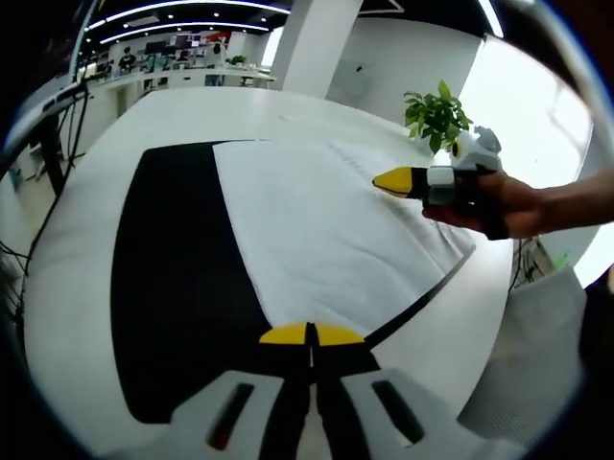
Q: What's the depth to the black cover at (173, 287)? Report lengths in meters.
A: 0.111
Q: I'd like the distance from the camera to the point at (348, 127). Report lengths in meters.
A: 0.567
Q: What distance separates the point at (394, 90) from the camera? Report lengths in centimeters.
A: 218.3
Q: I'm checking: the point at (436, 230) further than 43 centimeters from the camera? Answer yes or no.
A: No
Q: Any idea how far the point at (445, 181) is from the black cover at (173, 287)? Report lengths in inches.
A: 10.6
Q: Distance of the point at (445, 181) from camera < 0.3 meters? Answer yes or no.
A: Yes
